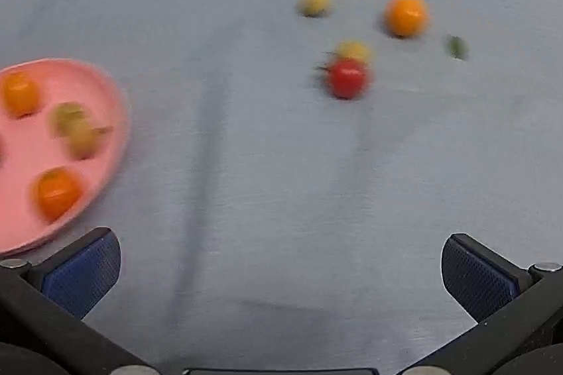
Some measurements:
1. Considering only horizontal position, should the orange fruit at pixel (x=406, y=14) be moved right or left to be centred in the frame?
Left.
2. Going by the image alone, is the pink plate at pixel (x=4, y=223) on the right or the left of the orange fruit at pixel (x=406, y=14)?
Left.
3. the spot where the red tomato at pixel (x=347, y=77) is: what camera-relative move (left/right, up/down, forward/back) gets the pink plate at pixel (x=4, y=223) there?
Right by 256 millimetres, up by 110 millimetres, forward by 60 millimetres.
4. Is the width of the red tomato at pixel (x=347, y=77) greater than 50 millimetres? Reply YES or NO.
NO.
